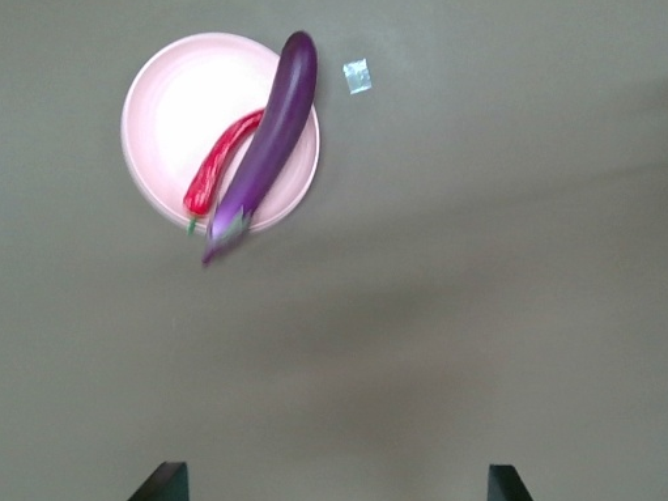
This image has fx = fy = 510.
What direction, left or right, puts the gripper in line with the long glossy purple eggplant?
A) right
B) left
B
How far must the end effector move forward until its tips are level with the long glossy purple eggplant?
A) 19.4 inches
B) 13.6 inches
B
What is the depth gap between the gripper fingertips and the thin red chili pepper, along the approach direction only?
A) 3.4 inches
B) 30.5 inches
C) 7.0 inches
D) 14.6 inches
D
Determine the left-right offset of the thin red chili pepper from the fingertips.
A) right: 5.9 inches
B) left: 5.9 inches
B
